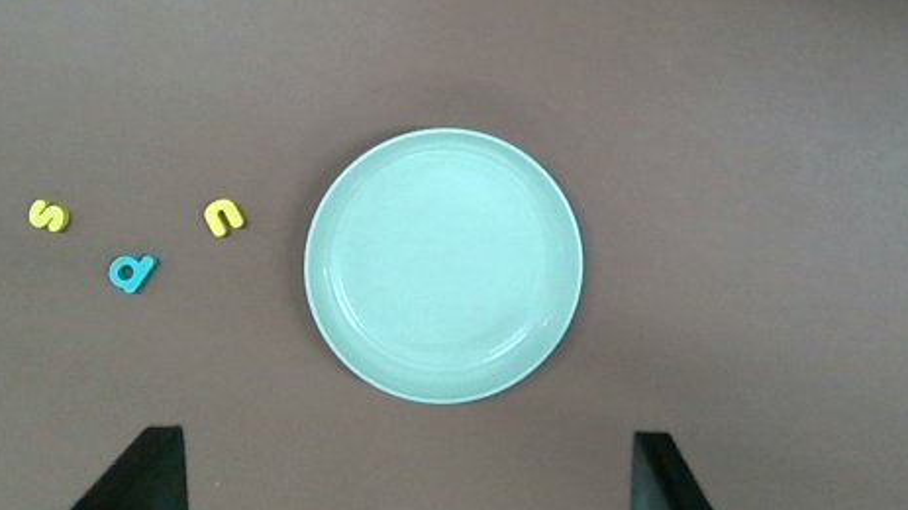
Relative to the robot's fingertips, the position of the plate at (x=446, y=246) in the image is higher.
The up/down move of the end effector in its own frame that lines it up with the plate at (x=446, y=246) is 4.1 cm down.
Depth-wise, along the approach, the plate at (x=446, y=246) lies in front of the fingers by 39.6 cm.
